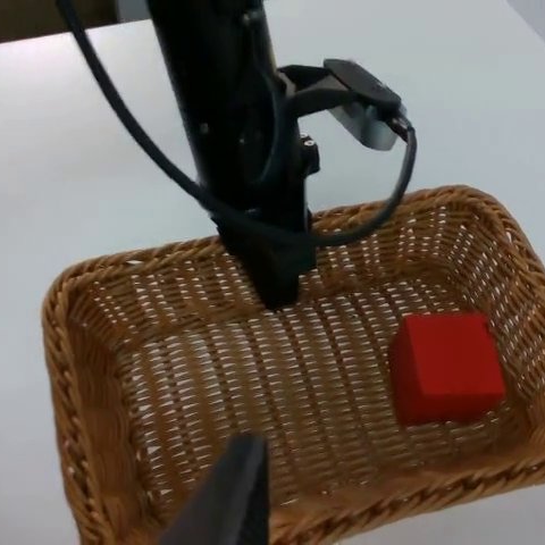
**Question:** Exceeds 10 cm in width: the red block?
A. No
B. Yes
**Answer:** A. No

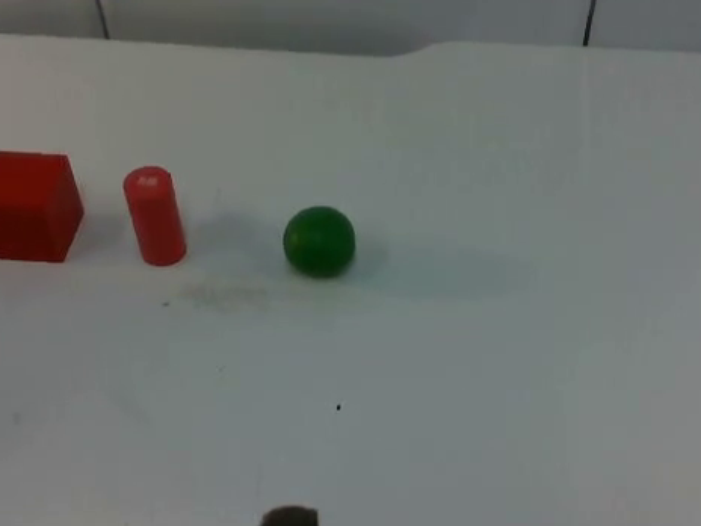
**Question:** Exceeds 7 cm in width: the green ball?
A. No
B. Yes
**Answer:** A. No

